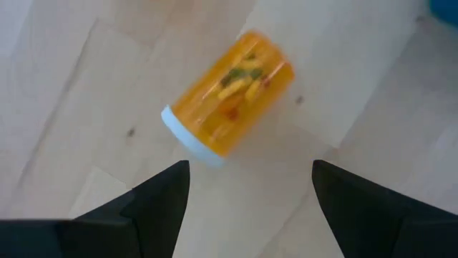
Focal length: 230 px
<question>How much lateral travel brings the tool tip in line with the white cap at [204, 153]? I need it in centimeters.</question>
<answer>In the left-right direction, the white cap at [204, 153] is displaced from the claw by 2.4 cm to the left.</answer>
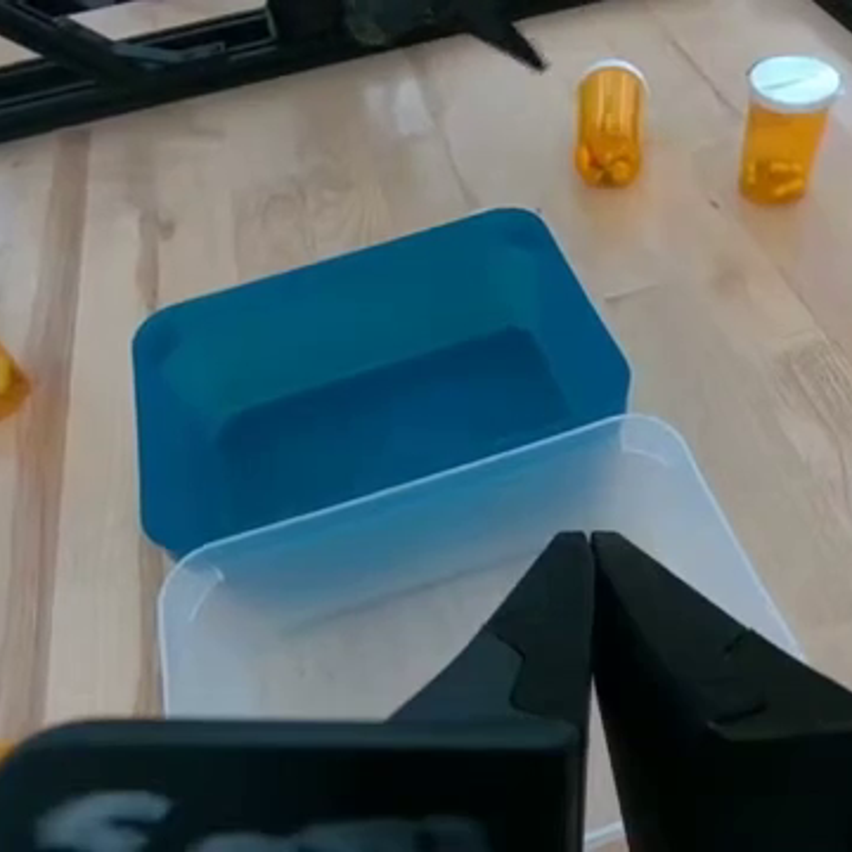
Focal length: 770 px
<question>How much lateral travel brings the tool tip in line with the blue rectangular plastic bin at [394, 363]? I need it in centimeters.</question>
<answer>In the left-right direction, the blue rectangular plastic bin at [394, 363] is displaced from the claw by 7.0 cm to the left.</answer>
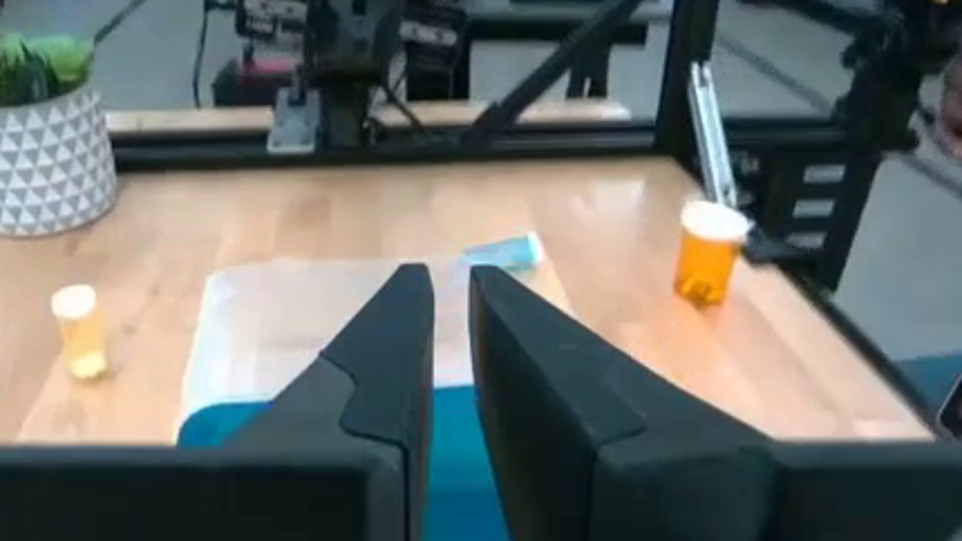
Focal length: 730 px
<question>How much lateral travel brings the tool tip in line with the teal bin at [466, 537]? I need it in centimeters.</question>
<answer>In the left-right direction, the teal bin at [466, 537] is displaced from the claw by 3.1 cm to the right.</answer>
